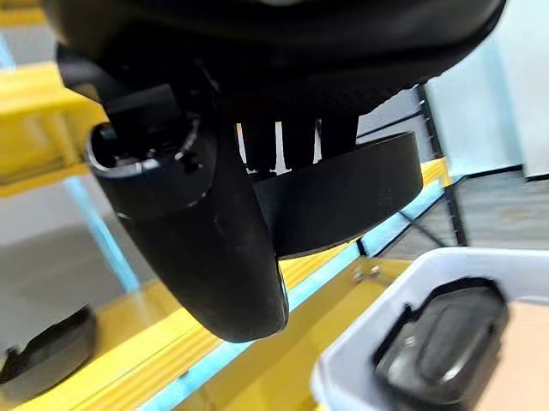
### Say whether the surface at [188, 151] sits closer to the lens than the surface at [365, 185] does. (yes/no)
Yes

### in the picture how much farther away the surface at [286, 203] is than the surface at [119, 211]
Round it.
3 centimeters

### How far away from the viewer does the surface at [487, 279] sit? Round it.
40 centimeters

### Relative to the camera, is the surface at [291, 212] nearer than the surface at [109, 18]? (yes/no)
No

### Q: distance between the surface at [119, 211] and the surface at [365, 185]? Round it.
7 centimeters

